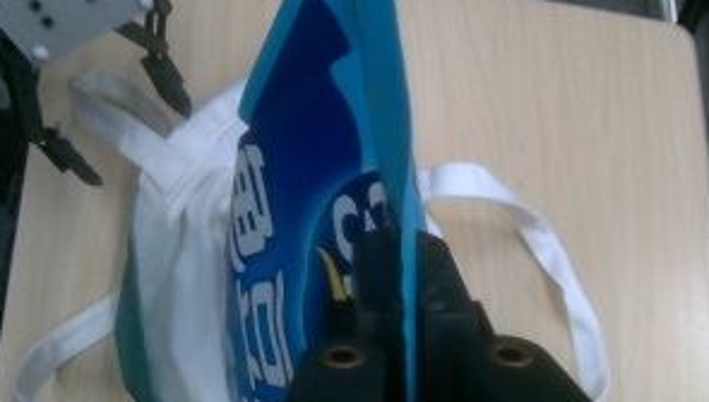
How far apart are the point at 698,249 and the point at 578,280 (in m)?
0.131

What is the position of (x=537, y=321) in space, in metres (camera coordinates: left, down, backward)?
(-0.151, 0.100, -0.429)

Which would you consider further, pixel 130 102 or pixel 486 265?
pixel 486 265

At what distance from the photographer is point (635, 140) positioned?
0.491 meters

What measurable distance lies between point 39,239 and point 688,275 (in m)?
0.538

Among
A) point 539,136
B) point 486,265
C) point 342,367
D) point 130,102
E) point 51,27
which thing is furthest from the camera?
point 539,136

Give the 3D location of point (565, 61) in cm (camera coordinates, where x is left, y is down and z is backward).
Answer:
(-19.5, -12.8, -49.3)

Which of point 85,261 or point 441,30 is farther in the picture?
point 441,30

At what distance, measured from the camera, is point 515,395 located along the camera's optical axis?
0.061m

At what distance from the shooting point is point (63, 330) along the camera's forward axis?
0.345 meters

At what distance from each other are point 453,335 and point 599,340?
41.4 centimetres

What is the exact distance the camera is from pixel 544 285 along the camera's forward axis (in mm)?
437

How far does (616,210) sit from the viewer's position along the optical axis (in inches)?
18.51

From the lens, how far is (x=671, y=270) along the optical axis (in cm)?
46.9

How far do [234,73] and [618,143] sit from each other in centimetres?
34.8

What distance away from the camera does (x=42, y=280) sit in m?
0.358

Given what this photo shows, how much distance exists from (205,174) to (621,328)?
0.366m

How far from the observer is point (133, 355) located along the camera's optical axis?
1.029 feet

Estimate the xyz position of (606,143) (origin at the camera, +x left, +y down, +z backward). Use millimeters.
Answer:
(-230, -52, -483)

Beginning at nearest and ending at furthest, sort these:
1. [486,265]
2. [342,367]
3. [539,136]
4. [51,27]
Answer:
[342,367], [51,27], [486,265], [539,136]

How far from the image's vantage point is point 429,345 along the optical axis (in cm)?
7.7

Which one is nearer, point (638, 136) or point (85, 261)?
point (85, 261)

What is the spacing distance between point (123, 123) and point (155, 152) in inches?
1.22
